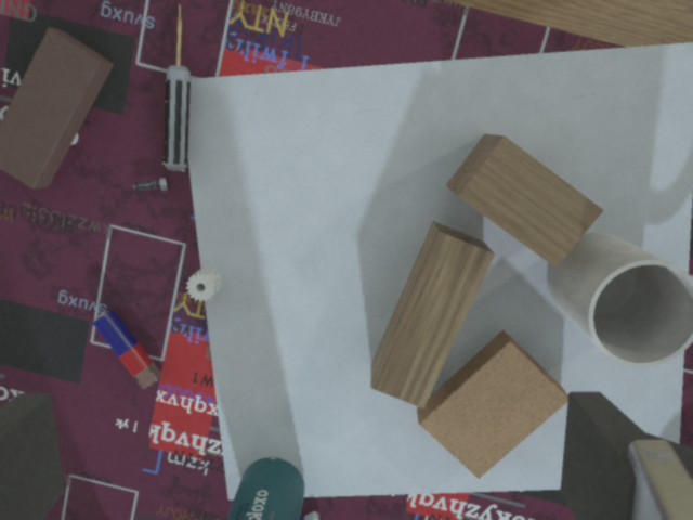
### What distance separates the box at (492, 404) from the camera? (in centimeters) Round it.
47 cm

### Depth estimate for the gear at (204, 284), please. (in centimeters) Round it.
46 cm

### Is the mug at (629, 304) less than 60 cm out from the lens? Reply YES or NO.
YES

